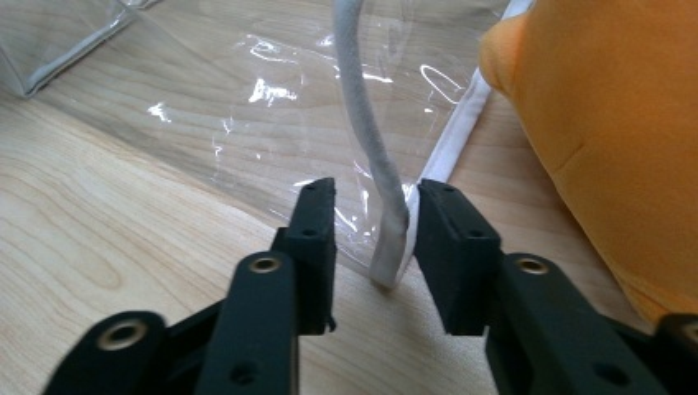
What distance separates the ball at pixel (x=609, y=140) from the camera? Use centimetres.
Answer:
8.7
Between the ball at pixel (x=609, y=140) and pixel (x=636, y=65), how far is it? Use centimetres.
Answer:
1.8
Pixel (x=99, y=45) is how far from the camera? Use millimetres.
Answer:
234
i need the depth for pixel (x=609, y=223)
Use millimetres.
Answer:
95
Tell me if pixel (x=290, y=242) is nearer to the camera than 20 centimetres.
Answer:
yes
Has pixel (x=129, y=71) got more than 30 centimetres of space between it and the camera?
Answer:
no
